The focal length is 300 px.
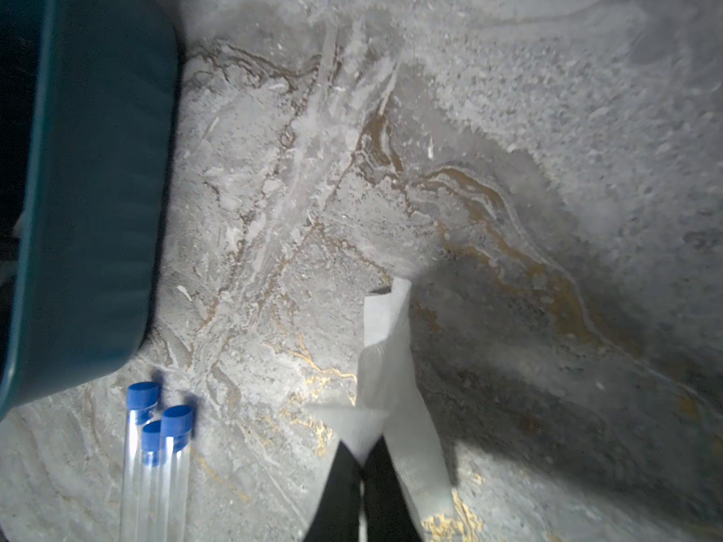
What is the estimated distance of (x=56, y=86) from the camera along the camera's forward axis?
5.08 inches

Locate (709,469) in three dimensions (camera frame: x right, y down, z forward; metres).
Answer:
(0.108, 0.057, 0.093)

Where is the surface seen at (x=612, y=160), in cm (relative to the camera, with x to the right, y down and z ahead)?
(8.7, -3.6, 10.3)

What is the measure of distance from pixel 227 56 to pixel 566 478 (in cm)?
24.7

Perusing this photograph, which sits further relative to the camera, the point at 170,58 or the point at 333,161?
the point at 170,58

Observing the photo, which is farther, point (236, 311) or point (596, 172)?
point (236, 311)

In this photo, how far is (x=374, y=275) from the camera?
13.7 centimetres

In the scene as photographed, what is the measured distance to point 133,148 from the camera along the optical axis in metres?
0.165

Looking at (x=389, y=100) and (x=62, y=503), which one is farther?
(x=62, y=503)

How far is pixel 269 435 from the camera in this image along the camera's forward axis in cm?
15.9

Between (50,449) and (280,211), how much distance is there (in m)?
0.267

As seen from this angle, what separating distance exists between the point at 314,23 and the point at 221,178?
91 mm

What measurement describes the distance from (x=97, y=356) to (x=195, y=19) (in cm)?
19.3

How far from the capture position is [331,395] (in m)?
0.145

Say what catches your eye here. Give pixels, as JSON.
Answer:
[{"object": "white tissue", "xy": [392, 376]}]

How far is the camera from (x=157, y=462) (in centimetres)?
17.7

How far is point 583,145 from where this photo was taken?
107 millimetres

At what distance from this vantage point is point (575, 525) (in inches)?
4.19
